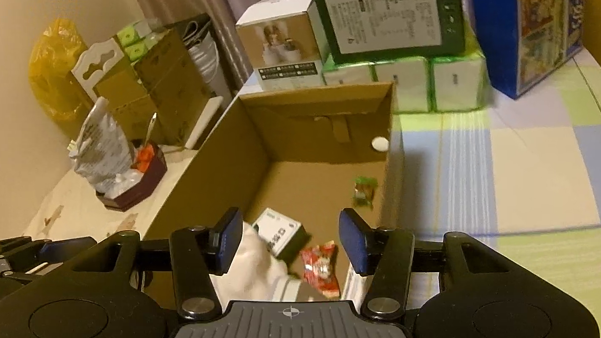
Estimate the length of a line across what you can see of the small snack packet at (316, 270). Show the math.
Physical span ≈ 3.4 cm
Endpoints: (303, 272), (334, 269)
Span in the image = sqrt((334 - 303)^2 + (272 - 269)^2) = 31 px
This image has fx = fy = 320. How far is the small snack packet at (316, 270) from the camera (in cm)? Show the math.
Depth = focal length * physical span / span in the image = 320 * 3.4 / 31 = 35.1 cm
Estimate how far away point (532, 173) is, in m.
0.319
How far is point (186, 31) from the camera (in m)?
1.451
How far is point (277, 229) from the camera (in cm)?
35.9
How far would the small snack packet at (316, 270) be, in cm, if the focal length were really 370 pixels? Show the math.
Depth = focal length * physical span / span in the image = 370 * 3.4 / 31 = 40.6 cm
